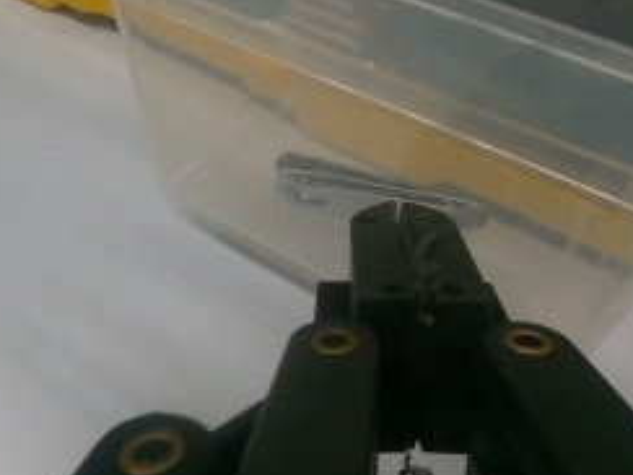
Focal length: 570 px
Question: Give me the range from the camera to the spot at (x=84, y=317).
Answer: about 6.1 inches

Question: Which is closer to where the photo was taken from, the spot at (x=35, y=182) or the spot at (x=172, y=375)?
Answer: the spot at (x=172, y=375)

Question: how far away is the spot at (x=76, y=455) from the camera in this shot
Answer: about 5.2 inches

